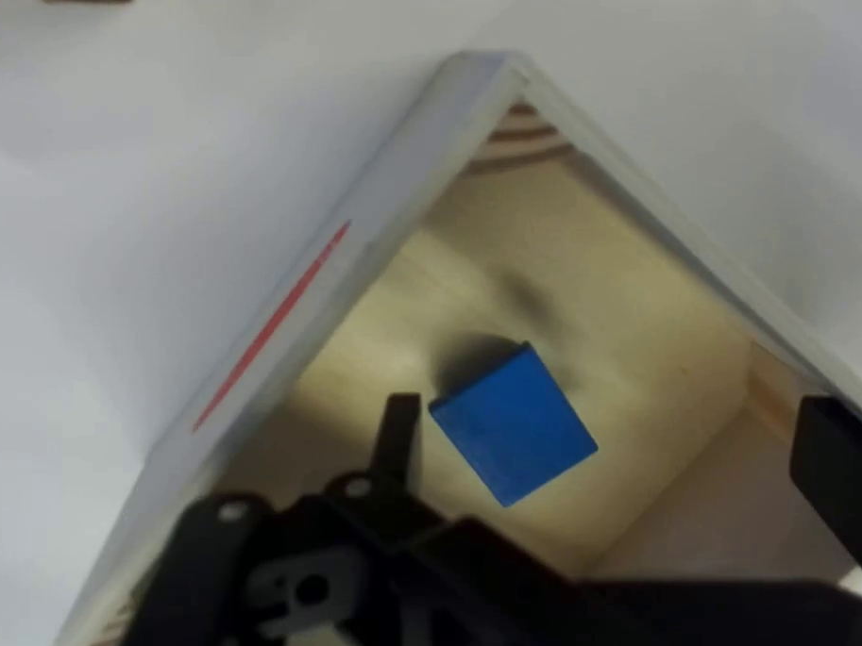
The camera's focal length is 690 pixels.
How wide is the blue block at (516,426) where the fingers would close on it? (Unit: m) Tell me briefly.

0.030 m, roughly.

What depth would a depth sensor at the camera report for the blue block at (516,426)? (Unit: m) Tell me briefly.

It's roughly 0.178 m from the lens.

